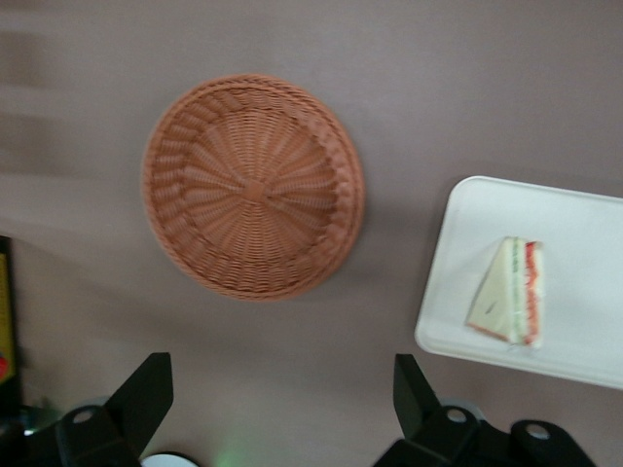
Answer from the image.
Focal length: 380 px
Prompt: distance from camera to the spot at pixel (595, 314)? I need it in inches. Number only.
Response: 21

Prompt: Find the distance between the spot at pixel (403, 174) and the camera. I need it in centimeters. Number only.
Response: 51

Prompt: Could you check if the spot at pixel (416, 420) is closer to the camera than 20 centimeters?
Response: Yes.

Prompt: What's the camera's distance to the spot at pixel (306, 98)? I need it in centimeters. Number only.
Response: 44

